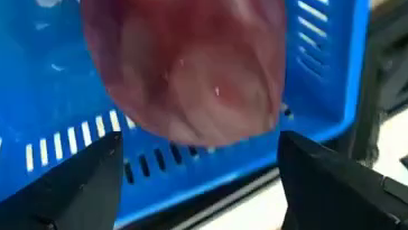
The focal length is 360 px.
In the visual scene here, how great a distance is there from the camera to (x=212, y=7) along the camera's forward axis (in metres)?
0.102

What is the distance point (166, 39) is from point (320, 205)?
0.059 meters

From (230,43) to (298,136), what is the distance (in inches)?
1.29

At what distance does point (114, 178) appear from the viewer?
92mm

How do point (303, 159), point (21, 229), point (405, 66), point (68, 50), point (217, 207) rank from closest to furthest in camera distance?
point (21, 229) < point (303, 159) < point (68, 50) < point (405, 66) < point (217, 207)

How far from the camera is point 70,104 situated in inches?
6.75

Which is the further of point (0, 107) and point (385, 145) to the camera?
point (385, 145)

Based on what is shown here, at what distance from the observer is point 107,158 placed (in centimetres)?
8.4

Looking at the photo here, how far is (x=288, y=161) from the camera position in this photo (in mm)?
102

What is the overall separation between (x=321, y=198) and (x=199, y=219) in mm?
201

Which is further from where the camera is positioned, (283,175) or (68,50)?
(68,50)

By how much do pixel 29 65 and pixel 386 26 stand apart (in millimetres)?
172

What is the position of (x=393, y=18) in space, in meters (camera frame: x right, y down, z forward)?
(0.095, -0.049, 0.188)

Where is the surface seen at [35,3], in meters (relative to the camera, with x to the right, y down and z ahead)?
(-0.065, -0.043, 0.134)

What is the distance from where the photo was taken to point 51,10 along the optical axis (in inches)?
5.43

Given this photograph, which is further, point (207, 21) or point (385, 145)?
point (385, 145)

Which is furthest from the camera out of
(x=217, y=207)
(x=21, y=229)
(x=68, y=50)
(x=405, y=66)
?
(x=217, y=207)

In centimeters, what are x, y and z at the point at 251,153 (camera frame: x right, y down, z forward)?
(2.0, 1.6, 16.1)

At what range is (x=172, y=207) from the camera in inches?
10.17

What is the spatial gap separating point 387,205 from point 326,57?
3.06 inches

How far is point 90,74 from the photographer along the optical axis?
163 mm

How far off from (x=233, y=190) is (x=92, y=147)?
18.4 cm

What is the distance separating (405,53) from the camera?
0.200 meters
